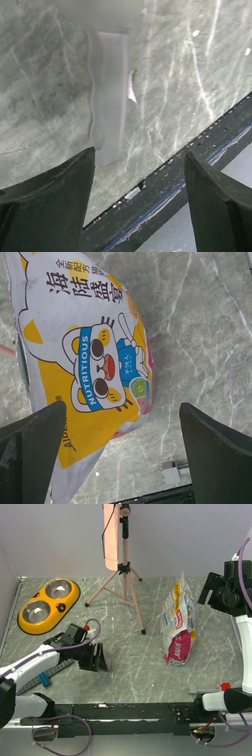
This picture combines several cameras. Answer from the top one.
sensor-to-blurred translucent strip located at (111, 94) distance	19.4 cm
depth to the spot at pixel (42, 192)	8.1 cm
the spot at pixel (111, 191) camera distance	25.2 cm
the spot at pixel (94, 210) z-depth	24.9 cm
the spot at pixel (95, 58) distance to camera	17.3 cm
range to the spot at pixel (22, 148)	17.5 cm
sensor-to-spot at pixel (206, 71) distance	24.8 cm
